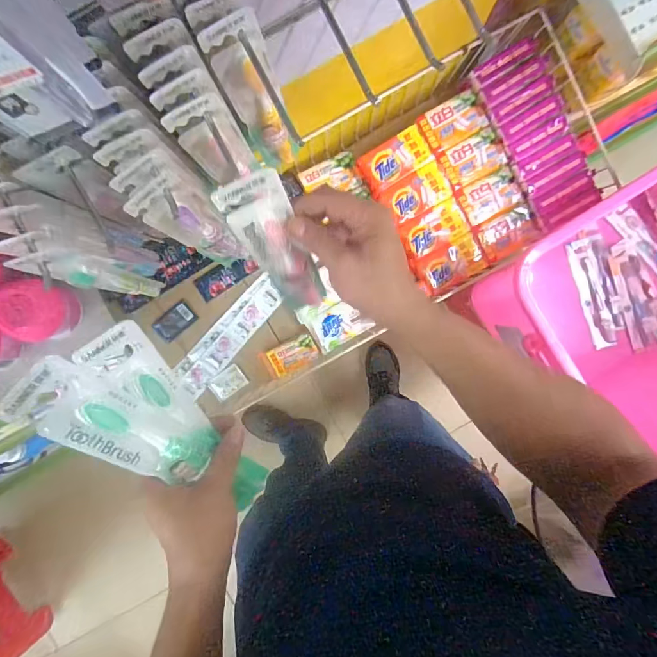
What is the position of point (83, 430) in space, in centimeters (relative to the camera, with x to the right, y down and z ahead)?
(-16.6, 6.9, 26.8)

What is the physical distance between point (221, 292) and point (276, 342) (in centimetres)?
13.5

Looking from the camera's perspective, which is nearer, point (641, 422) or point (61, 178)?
point (61, 178)

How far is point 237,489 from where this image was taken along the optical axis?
0.391 m

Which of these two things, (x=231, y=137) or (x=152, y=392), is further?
(x=231, y=137)

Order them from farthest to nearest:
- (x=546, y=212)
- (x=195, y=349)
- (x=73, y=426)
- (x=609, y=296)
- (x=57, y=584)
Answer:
1. (x=57, y=584)
2. (x=609, y=296)
3. (x=195, y=349)
4. (x=546, y=212)
5. (x=73, y=426)

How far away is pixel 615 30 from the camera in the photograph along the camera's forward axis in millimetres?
596

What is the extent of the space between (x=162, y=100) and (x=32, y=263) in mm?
162

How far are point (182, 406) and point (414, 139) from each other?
619mm

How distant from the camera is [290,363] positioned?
0.725 metres

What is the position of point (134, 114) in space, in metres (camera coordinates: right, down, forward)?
(-0.145, -0.159, 0.294)

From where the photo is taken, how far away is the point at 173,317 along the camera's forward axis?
0.723 metres

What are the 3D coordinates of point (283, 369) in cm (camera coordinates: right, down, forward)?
(-8.2, 7.5, 72.5)

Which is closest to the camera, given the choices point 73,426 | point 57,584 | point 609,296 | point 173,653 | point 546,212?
point 73,426

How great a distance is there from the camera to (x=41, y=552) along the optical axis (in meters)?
1.755

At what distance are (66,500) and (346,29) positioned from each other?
220.6 centimetres

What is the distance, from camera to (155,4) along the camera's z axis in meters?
0.287

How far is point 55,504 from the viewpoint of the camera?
73.21 inches

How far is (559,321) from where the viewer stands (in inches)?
34.58

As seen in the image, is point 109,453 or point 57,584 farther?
point 57,584

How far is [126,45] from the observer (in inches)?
11.41

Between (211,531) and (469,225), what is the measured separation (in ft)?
1.963

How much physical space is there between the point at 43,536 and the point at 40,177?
211.3cm
